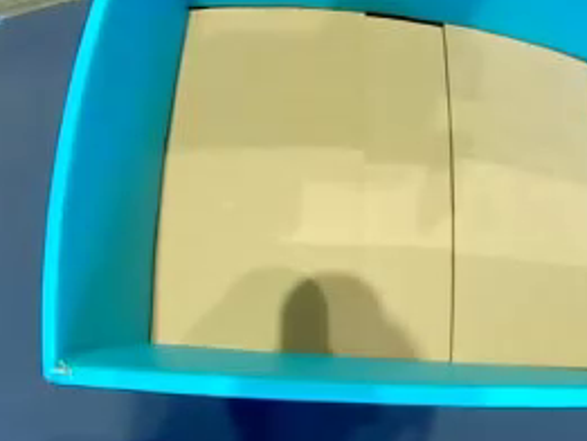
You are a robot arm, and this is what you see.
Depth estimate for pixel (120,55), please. 0.253 m
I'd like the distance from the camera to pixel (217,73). 0.364 m
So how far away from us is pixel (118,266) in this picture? 0.263 m
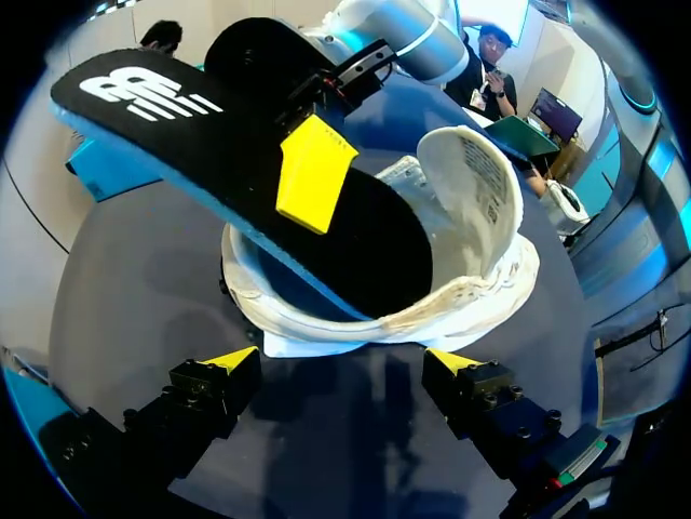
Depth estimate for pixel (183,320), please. 0.182 m
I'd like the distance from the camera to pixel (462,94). 0.864 m
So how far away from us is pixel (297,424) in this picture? 0.150 m
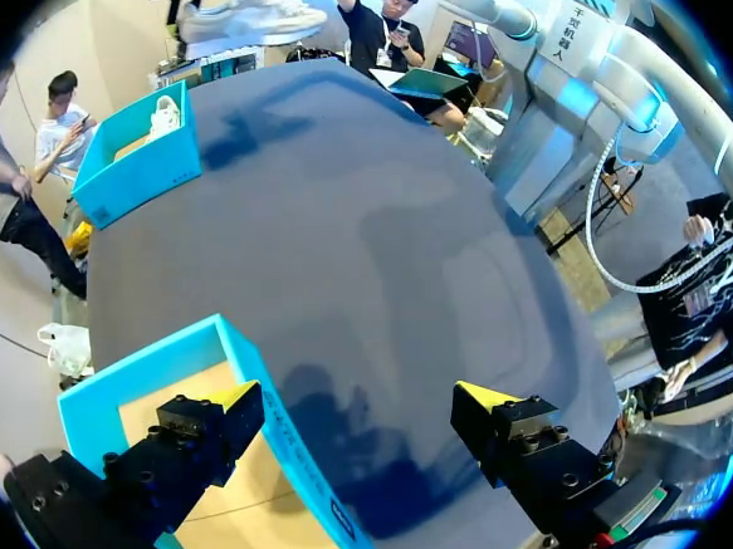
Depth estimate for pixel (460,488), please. 0.293 m
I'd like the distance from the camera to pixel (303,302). 0.395 m
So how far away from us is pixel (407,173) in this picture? 0.568 m
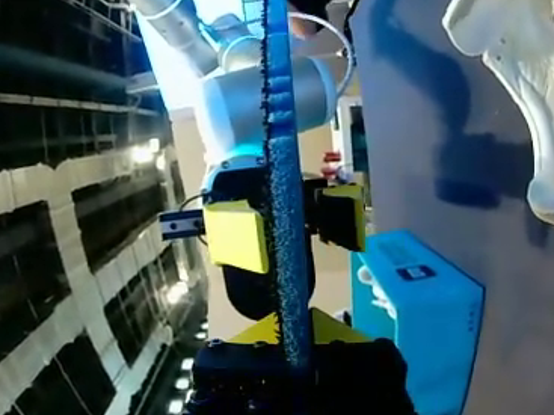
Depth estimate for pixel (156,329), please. 5.997 m
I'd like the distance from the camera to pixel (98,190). 4.935 m
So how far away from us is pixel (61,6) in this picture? 3.624 m
